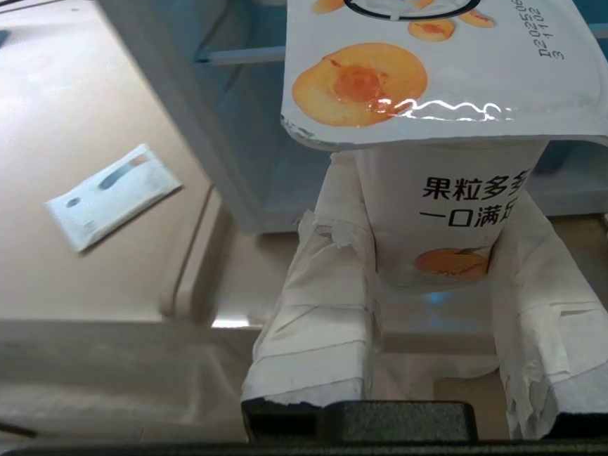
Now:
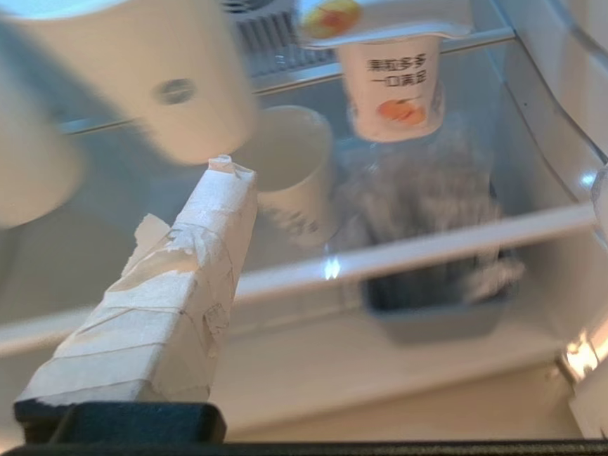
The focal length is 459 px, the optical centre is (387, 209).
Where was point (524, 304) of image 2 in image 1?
[582, 163]
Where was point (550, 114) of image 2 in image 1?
out of view
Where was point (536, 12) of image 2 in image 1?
out of view
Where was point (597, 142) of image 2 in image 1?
out of view
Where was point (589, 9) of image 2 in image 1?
out of view
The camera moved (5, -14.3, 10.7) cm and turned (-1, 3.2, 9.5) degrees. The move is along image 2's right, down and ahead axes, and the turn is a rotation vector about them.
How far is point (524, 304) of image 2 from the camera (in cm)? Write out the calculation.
Match in image 1: (582, 163)
Lens distortion: small
With the camera's turn undone = (582, 163) rotated by (1, -3.2, -9.5) degrees = (542, 127)
Parallax in y = 127 - 304 = -177 px
Pixels from centre = 127 - 209 = -82 px
Depth = (focal length · move down - pixels from centre · move ahead) / parallax = (459 · (-14.3) - (-82) · 10.7) / (-177) = (-6563.7 - (-877.4)) / (-177) = -5686.3 / (-177) = 32.1 cm
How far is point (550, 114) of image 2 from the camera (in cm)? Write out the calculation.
Match in image 1: out of view, so can't triangulate
Depth by eye ≈ 21.6 cm
